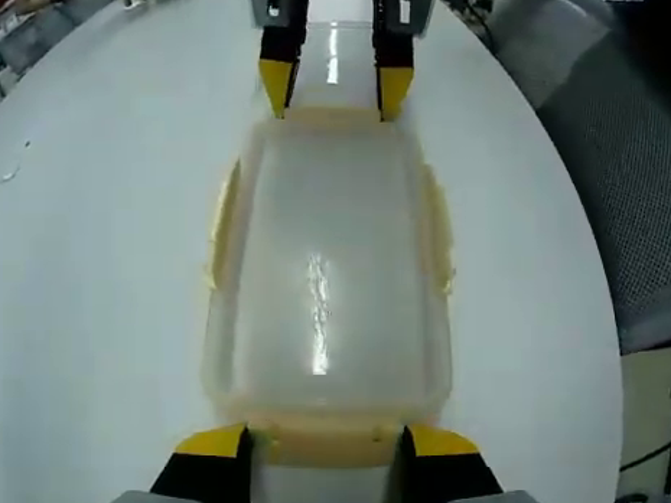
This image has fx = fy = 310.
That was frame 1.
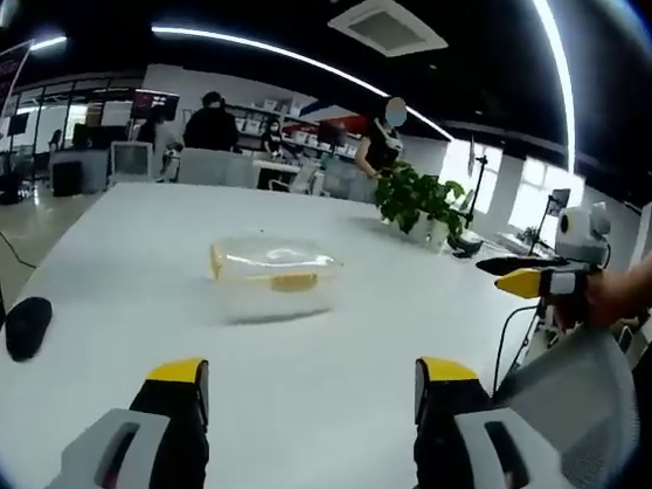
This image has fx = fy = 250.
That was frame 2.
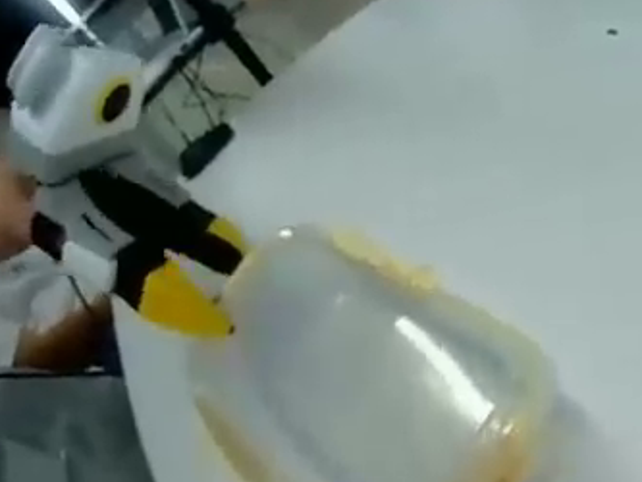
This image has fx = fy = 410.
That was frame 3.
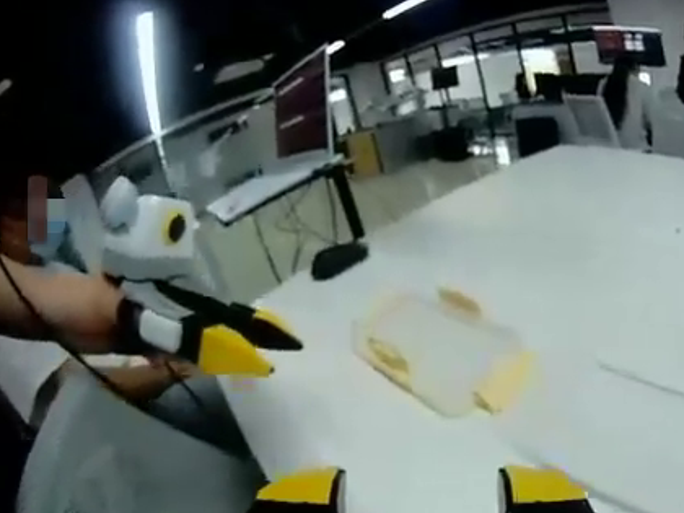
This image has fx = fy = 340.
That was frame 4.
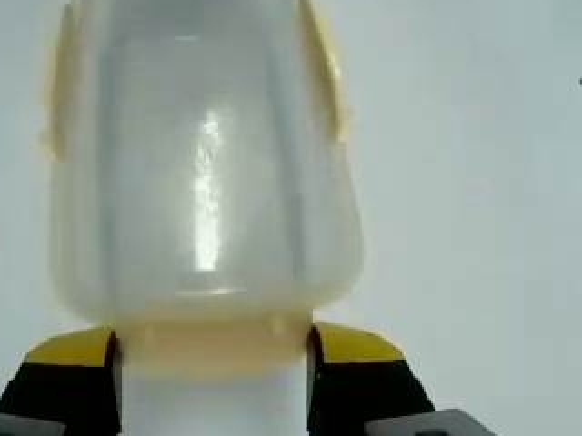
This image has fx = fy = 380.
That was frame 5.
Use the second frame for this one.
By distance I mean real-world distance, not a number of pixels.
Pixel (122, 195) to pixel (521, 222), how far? 6.12m.
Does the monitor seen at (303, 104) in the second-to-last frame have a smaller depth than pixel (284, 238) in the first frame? No.
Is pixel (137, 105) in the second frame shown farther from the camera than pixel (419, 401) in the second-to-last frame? Yes.
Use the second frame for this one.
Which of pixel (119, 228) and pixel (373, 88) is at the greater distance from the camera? Pixel (373, 88).
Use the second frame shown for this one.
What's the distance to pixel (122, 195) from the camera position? 0.63m.
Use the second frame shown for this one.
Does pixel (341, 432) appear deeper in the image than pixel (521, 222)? No.
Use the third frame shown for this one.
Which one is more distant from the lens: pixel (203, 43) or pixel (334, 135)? Pixel (203, 43).
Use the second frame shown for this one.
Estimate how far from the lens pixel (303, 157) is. 5.24m.
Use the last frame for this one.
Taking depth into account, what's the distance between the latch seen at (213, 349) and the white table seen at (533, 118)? 0.30m.
